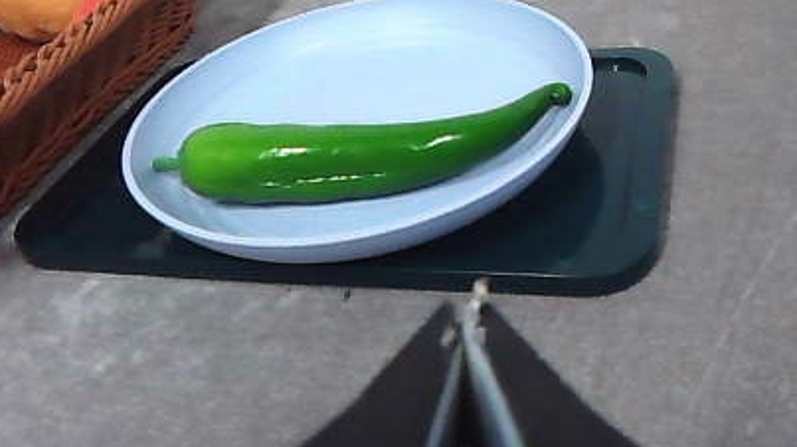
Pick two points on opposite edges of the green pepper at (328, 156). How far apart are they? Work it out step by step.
True span ≈ 13.7 cm
Opposite edges: (180, 174), (525, 133)
Span in pixels = √((525 − 180)² + (174 − 133)²) = 347 px
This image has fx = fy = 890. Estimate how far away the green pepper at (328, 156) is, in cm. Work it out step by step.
Distance = focal length × true span ÷ span in pixels = 890 × 13.7 ÷ 347 = 35.1 cm
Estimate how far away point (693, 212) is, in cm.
32.9
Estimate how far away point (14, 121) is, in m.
0.372
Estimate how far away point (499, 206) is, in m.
0.340
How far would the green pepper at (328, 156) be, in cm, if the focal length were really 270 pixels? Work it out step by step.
Distance = focal length × true span ÷ span in pixels = 270 × 13.7 ÷ 347 = 10.7 cm
